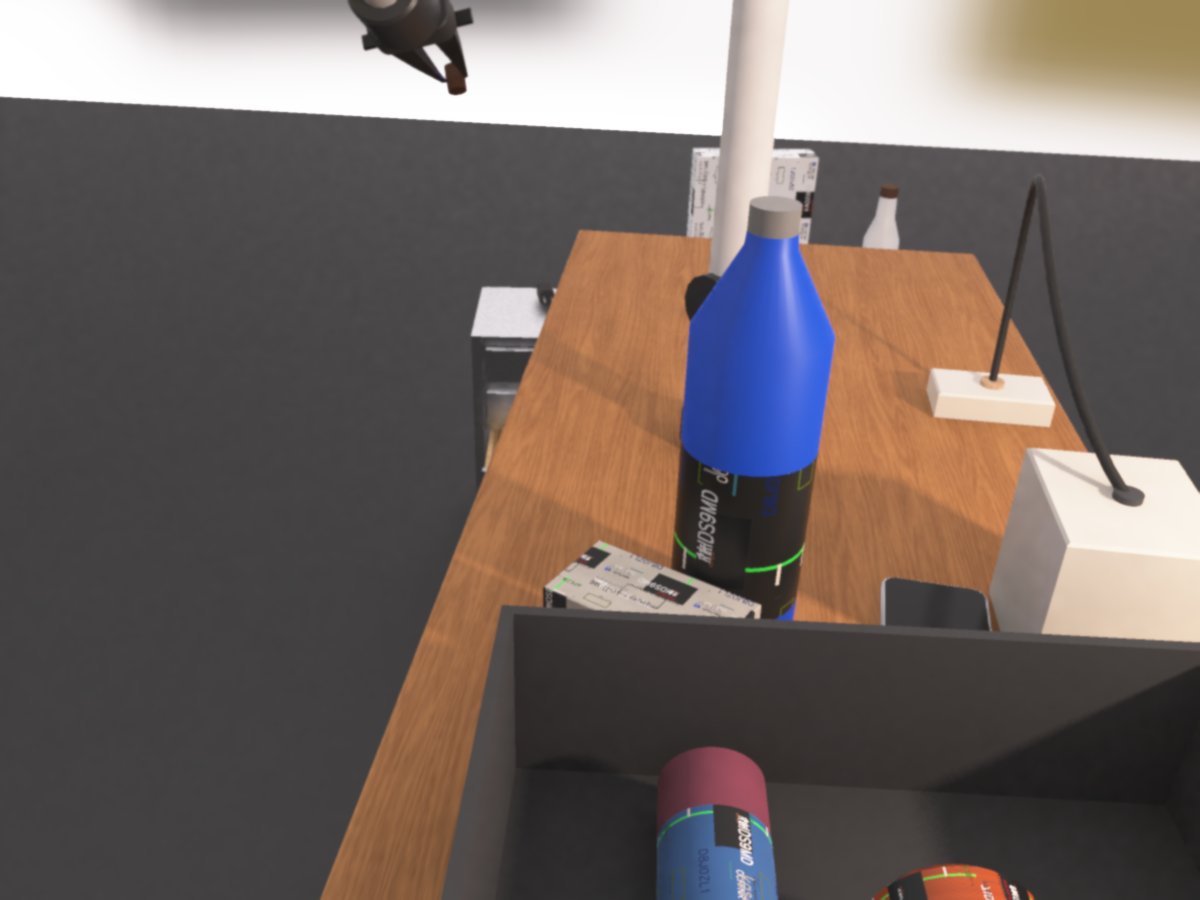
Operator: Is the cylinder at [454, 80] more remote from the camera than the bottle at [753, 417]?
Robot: Yes.
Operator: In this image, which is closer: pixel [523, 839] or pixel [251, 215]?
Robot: Pixel [523, 839].
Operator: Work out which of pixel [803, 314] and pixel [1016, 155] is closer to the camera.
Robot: Pixel [803, 314].
